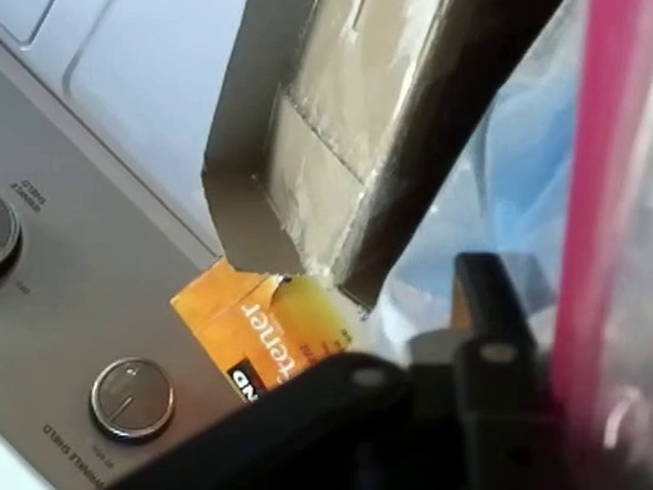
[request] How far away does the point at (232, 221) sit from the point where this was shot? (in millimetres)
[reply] 411 mm
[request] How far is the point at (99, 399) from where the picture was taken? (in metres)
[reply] 0.55 m
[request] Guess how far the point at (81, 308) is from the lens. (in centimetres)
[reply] 58 cm
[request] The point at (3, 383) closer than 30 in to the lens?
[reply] yes
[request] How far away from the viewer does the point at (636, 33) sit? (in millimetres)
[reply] 107 mm
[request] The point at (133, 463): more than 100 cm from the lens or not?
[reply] no
